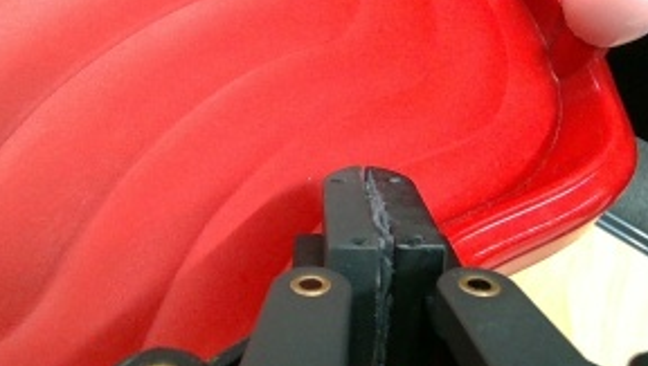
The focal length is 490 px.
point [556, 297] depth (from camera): 47.4 cm
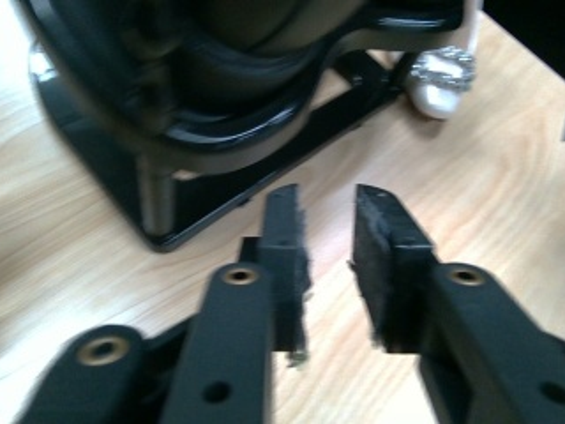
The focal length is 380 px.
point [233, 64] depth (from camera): 13.7 cm
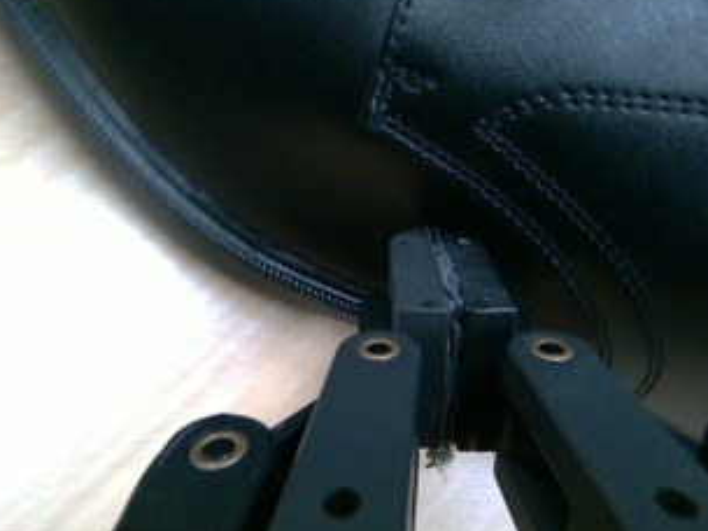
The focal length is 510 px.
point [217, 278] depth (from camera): 12.7 cm
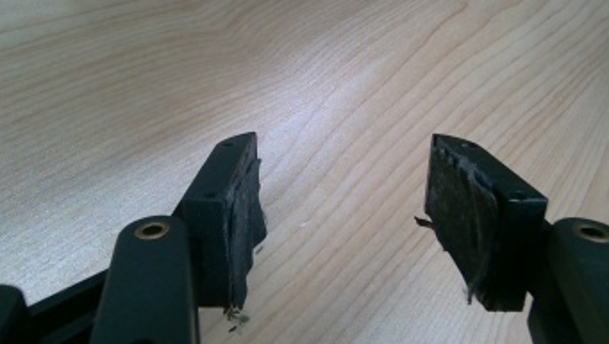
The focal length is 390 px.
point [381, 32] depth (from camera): 19.0 cm
